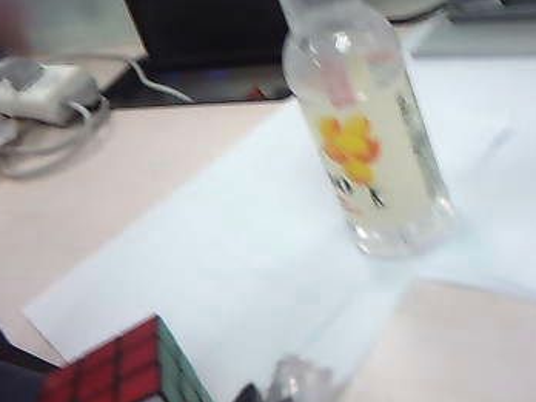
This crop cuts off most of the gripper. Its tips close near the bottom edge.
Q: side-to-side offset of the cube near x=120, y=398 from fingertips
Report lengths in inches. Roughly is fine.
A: It comes to 3 in left.
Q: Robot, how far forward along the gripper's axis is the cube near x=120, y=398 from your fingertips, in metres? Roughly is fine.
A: Around 0.11 m to go.
